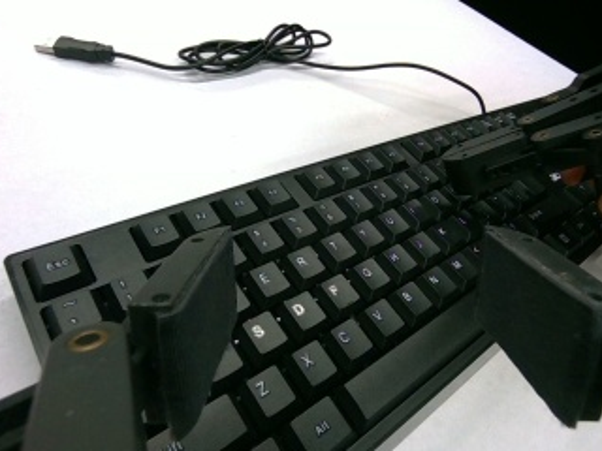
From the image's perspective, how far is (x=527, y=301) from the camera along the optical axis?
0.080 m

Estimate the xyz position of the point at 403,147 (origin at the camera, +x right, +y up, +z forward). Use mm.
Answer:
(66, 50, 260)

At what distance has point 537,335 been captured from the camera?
0.077 metres

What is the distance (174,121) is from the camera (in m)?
0.258

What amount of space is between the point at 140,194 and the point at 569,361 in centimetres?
19.7

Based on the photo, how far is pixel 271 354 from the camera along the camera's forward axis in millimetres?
150

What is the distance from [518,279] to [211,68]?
27.5 centimetres

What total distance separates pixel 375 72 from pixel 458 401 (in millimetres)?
291

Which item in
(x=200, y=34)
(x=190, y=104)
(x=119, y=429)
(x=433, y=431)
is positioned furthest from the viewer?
(x=200, y=34)

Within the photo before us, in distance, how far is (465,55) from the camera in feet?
1.472

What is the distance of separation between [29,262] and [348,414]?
12.8 cm

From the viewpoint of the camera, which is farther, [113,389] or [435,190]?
[435,190]

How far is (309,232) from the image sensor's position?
18.9 centimetres

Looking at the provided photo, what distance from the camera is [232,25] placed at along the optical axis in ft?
1.194

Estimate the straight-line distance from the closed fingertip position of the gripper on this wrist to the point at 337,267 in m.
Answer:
0.071

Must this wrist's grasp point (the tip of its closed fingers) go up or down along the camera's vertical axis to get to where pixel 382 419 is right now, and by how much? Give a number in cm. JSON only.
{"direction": "down", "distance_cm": 6.3}

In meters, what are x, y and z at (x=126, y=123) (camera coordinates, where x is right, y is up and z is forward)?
(-0.103, 0.061, 0.247)

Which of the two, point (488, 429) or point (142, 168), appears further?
point (142, 168)

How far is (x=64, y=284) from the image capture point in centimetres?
15.1

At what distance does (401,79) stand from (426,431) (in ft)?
0.998

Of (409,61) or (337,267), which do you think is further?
(409,61)

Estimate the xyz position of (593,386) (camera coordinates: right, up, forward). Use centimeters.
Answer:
(5.0, -2.7, 6.6)

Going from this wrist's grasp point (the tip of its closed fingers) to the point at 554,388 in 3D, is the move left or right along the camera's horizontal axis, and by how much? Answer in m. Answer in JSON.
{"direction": "right", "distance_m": 0.031}

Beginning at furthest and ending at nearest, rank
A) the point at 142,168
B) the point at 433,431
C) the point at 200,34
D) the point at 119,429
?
the point at 200,34 → the point at 142,168 → the point at 433,431 → the point at 119,429

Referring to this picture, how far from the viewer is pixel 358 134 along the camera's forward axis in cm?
29.3

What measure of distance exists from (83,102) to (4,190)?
79 mm

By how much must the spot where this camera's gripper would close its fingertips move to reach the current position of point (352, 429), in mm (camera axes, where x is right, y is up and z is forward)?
(2, -64, 30)
